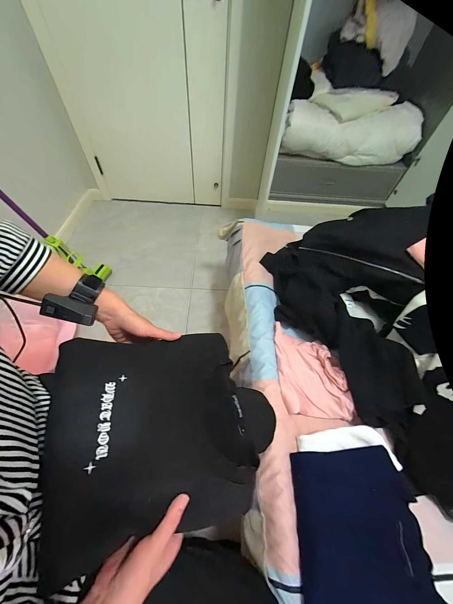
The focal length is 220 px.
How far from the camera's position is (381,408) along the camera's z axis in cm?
50.0

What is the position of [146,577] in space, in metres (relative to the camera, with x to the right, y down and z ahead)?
(-0.090, 0.311, 0.248)

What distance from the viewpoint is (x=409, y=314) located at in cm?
57.1

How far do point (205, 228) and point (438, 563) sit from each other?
1541 mm

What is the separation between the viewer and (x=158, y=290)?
3.790 ft

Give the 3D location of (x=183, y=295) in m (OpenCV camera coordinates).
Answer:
(-0.225, -0.035, 1.165)

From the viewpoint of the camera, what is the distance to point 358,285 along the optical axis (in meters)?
0.700

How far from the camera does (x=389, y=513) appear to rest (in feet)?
1.267

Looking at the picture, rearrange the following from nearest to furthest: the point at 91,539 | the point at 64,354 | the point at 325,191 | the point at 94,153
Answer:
the point at 91,539, the point at 64,354, the point at 94,153, the point at 325,191

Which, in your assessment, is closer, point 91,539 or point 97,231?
point 91,539

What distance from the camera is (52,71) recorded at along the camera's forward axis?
1.009 metres

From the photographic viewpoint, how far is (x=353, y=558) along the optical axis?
0.349 metres

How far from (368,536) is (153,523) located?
35.9 centimetres

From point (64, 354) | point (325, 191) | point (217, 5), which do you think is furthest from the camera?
point (325, 191)

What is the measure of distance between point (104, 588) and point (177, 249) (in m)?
1.319

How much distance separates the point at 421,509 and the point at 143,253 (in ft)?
4.745

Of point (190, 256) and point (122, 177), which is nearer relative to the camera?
point (190, 256)

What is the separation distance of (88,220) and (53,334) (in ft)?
3.109

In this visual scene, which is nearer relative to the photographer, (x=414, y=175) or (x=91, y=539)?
(x=91, y=539)

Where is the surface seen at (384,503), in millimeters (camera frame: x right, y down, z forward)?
(284, 361, 394)

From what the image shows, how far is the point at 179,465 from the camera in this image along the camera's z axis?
11.81 inches

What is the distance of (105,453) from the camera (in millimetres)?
261

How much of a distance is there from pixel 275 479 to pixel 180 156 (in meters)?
1.457
